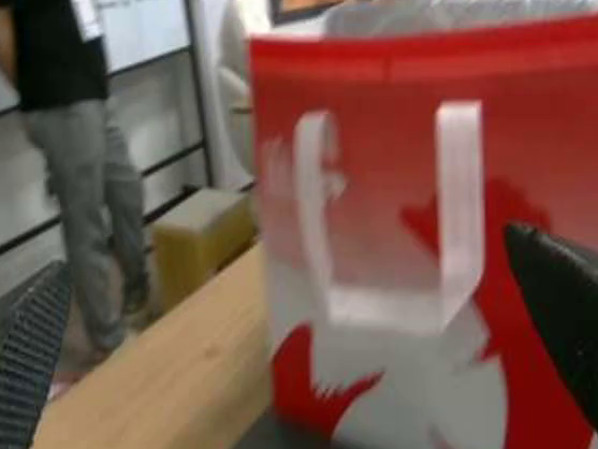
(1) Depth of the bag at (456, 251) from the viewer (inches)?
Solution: 11.9in
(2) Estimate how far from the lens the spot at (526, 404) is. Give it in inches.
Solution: 14.8in
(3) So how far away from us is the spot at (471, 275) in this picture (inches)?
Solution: 11.9in
